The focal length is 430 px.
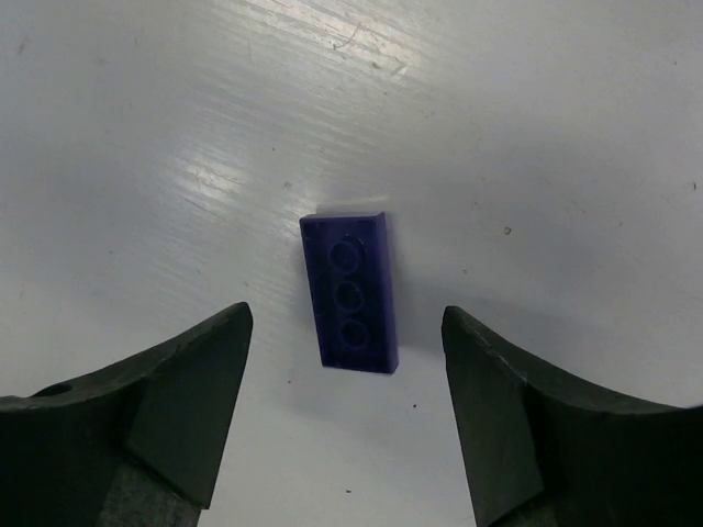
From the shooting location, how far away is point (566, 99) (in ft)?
0.48

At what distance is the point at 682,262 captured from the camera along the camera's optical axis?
6.25 inches

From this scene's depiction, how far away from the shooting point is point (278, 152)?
167 mm

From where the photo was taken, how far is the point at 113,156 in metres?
0.18

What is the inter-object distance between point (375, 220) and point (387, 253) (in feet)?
0.06

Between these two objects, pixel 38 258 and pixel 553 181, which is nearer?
pixel 553 181

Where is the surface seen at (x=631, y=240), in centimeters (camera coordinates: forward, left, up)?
(15.9, -10.1, 0.8)

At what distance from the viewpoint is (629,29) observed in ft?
0.46

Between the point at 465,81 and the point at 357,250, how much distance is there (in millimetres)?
71

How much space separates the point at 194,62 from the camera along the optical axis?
0.529ft

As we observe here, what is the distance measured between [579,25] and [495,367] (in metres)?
0.12

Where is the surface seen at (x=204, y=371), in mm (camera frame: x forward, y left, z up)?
(110, 40, -28)

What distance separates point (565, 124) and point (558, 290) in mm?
62

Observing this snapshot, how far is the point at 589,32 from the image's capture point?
14.0 centimetres

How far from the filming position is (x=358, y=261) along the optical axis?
0.16m

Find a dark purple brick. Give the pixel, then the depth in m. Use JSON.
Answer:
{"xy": [352, 291], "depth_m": 0.166}

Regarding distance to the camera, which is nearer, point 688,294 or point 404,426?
point 688,294

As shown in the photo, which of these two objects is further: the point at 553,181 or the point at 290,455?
the point at 290,455
